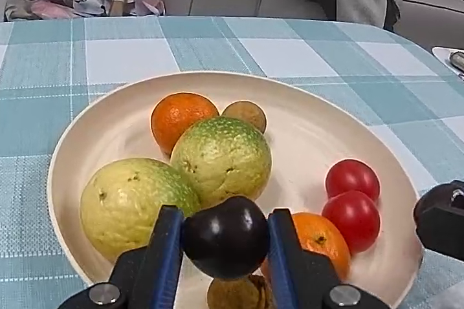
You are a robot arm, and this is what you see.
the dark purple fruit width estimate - 1 inch
